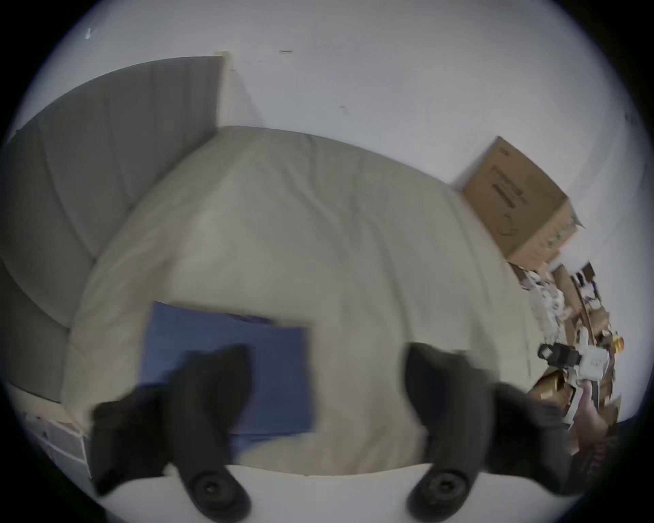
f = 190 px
the depth at the point at (418,107)? 65.5 cm.
Estimate depth: the point at (210,317). 25.6 cm.
If I drew a straight line from the point at (360,171) to the point at (466,187), how long would it be? 83.2 cm.
Which is nearer to us in this shot, the point at (253,320) or the point at (466,187)? The point at (253,320).
which one closer to camera, the point at (360,171) or the point at (386,419)? The point at (386,419).
How far do you reckon the point at (366,365) is from the point at (210,317)? 26.3 cm.
Could you tell me how far apart the point at (386,419) and the point at (418,107) really are? 112.7 cm.
Depth estimate for the point at (366,365), please. 29.3 cm.
